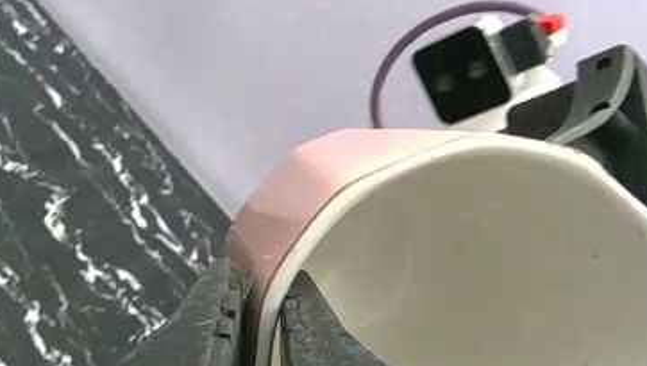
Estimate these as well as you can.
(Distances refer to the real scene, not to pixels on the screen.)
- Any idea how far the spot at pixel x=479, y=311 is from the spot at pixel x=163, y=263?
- 55.6 centimeters
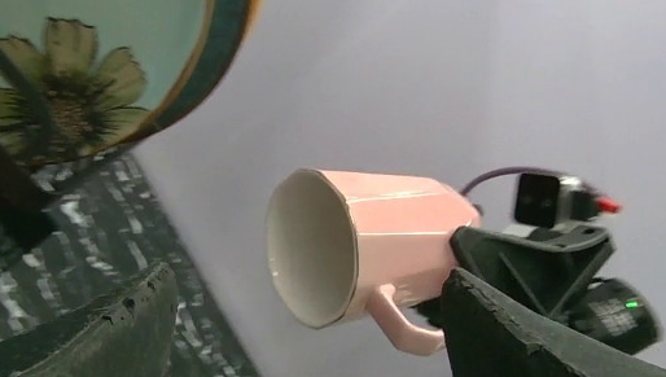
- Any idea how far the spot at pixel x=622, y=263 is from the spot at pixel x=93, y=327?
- 82.0 centimeters
